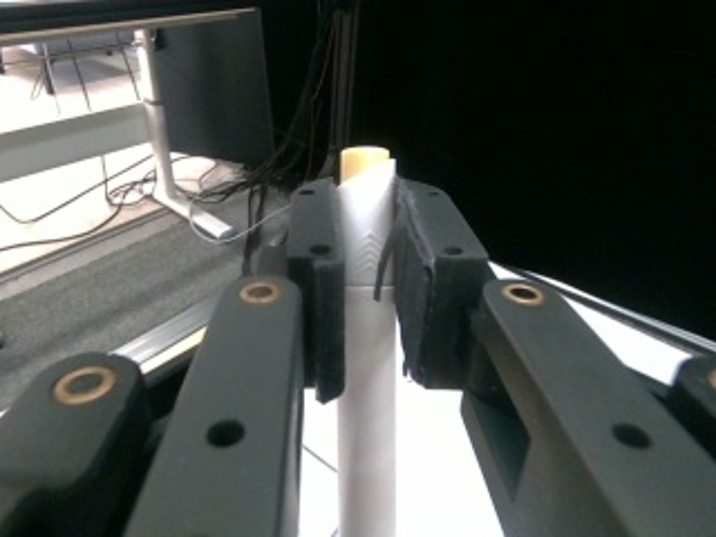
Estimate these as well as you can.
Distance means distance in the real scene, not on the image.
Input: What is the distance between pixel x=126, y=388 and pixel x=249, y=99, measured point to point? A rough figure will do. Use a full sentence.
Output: Pixel x=126, y=388 and pixel x=249, y=99 are 1.7 m apart.
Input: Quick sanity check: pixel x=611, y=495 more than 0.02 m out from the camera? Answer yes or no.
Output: yes
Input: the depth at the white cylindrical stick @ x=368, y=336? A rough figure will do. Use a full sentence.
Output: In camera coordinates, the white cylindrical stick @ x=368, y=336 has a depth of 0.1 m.
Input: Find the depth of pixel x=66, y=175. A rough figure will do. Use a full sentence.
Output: The distance between the lens and pixel x=66, y=175 is 2.0 m.
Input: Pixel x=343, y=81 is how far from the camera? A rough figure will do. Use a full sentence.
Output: Pixel x=343, y=81 is at a depth of 1.4 m.
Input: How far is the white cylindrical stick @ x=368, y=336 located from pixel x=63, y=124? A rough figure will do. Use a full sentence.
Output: The distance from the white cylindrical stick @ x=368, y=336 to pixel x=63, y=124 is 1.7 m.
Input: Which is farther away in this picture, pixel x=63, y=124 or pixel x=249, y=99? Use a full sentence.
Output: Measured from the camera, the farther of pixel x=63, y=124 and pixel x=249, y=99 is pixel x=249, y=99.
